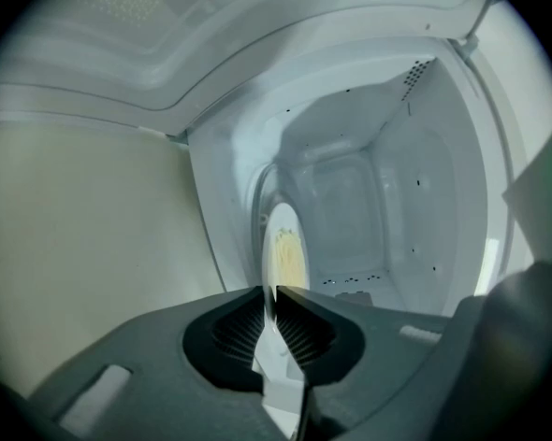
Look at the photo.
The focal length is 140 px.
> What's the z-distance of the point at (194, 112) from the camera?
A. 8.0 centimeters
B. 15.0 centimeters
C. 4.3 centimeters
A
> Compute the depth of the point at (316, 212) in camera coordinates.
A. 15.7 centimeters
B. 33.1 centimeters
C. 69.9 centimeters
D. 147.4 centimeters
B
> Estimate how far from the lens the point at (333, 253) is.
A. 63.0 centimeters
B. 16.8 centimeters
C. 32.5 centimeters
C
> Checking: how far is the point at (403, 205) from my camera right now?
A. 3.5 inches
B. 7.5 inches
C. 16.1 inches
B
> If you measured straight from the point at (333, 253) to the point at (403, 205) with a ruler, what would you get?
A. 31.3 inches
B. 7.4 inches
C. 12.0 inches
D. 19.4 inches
B
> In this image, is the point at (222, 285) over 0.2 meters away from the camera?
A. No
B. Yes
A
